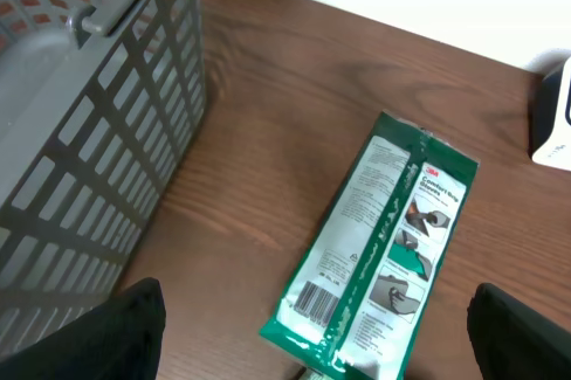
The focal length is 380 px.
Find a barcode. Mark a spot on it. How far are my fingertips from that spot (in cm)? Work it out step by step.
Where the fingertips would meet: pixel (315, 304), depth ≈ 9.5 cm
Barcode: pixel (315, 304), depth ≈ 36.6 cm
Ahead = object depth - fingertip depth = 36.6 - 9.5 = 27.1 cm
Right of the fingertips ≈ -0.3 cm
Down from the fingertips ≈ 9.6 cm
Total distance = sqrt(ahead^2 + right^2 + down^2) = sqrt(27.1^2 + (-0.3)^2 + 9.6^2) = 28.8 cm
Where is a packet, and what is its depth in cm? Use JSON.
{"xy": [342, 323], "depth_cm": 36.3}
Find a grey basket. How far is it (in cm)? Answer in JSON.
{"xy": [63, 186], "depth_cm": 20.5}
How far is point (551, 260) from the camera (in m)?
0.444
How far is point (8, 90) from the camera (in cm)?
41.5
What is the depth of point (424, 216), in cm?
43.0
